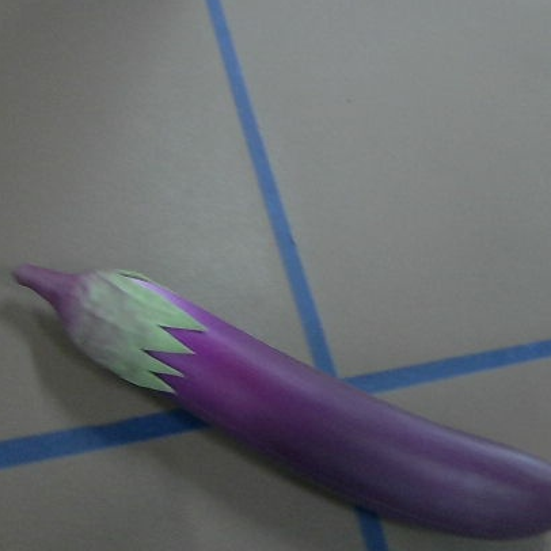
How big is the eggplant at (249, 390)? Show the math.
Actual size ≈ 23.1 cm
Endpoints: (36, 292), (549, 528)
Apparent size = √((549 − 36)² + (528 − 292)²) = 565 px
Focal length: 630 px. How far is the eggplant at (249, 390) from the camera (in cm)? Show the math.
Depth = focal length × actual size / apparent size = 630 × 23.1 / 565 = 25.8 cm
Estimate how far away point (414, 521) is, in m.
0.256
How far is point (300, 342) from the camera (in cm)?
29.1
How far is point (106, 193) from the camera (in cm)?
29.2
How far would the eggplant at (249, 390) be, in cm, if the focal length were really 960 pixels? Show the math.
Depth = focal length × actual size / apparent size = 960 × 23.1 / 565 = 39.2 cm
